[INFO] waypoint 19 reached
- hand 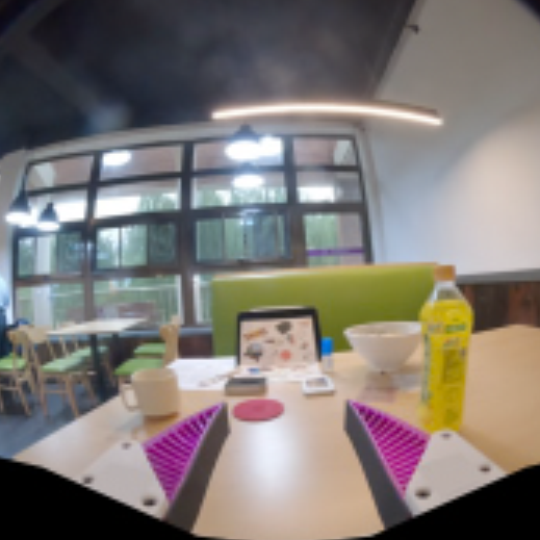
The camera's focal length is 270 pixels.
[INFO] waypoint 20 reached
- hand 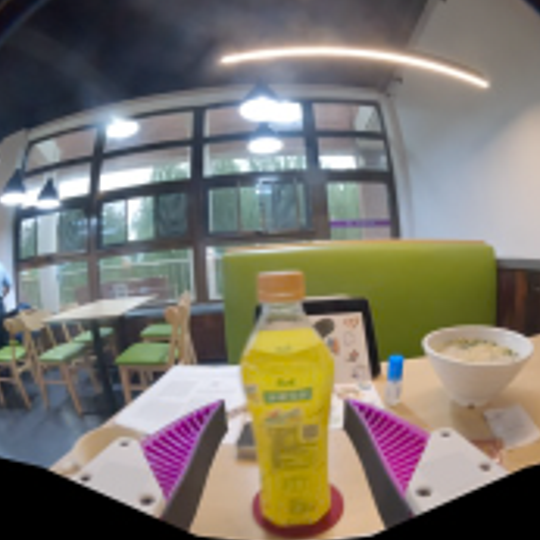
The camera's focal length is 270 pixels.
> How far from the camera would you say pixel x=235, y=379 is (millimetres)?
589 mm
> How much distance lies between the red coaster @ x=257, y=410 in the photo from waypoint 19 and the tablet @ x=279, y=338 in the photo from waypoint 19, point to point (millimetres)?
364 mm
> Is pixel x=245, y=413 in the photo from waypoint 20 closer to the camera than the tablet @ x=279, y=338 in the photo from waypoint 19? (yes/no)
Yes
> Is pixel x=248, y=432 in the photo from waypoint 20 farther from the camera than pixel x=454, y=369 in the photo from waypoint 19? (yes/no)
Yes
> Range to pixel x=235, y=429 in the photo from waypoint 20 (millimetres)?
371 mm
